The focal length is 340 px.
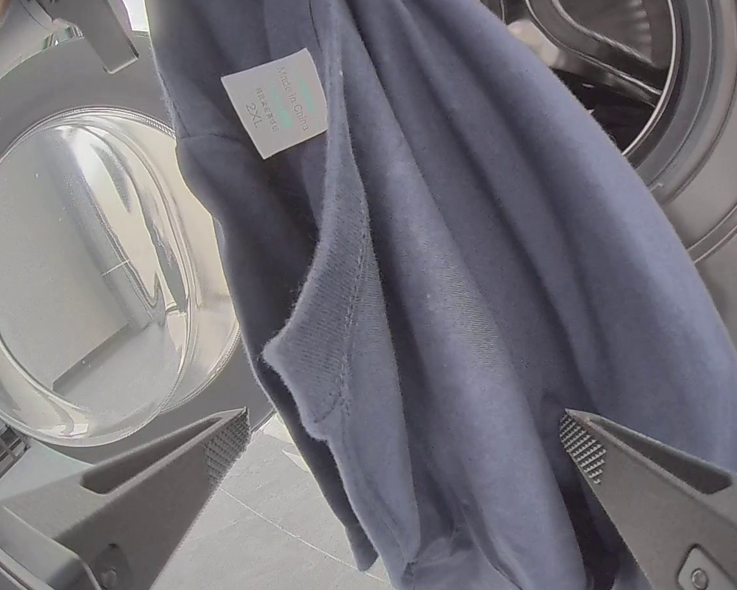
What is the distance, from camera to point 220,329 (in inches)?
11.89

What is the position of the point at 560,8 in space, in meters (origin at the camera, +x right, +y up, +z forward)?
(0.253, 0.375, 0.301)

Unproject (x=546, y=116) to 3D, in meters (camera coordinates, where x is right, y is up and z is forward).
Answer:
(0.053, 0.052, 0.083)

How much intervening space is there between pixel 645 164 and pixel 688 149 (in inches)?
1.28

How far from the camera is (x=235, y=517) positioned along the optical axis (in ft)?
1.83

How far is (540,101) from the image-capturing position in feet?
0.27

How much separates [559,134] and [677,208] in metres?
0.19

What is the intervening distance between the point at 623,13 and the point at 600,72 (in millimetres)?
91

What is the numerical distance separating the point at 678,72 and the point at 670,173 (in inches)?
3.47

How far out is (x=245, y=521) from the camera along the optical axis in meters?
0.54

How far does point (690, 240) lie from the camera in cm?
18.5

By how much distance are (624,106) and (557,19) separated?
152 millimetres

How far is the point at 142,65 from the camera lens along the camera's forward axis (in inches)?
8.83

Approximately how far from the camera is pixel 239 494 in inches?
23.91

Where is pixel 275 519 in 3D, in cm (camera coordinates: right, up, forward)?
(-16.2, -38.6, 52.2)

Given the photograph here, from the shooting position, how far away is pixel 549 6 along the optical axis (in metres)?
0.31

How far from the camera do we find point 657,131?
0.18 m
